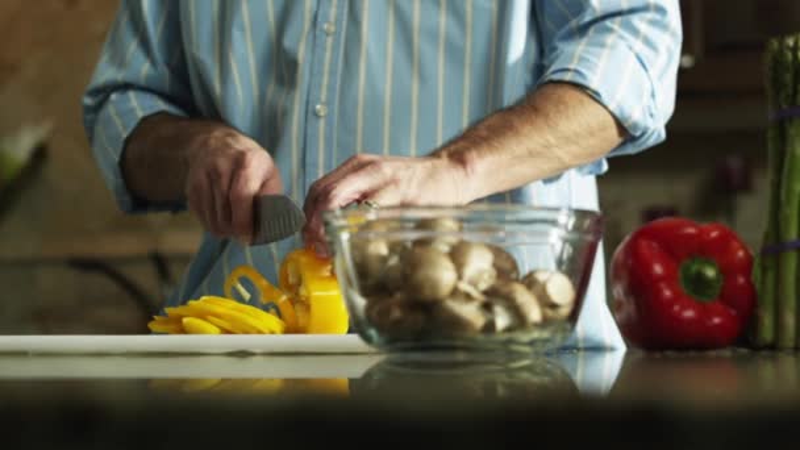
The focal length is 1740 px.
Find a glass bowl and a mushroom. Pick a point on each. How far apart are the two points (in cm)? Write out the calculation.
Glass bowl: pixel (465, 275), depth: about 114.0 cm
Mushroom: pixel (457, 317), depth: about 113.7 cm
Difference in the image plane: about 2.8 cm
Depth difference = 114.0 - 113.7 = 0.3 cm
Straight-line distance = sqrt(difference in the image plane^2 + depth difference^2) = sqrt(2.8^2 + 0.3^2) = 2.8 cm
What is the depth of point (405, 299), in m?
1.152
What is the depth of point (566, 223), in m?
1.191
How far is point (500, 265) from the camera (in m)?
1.156
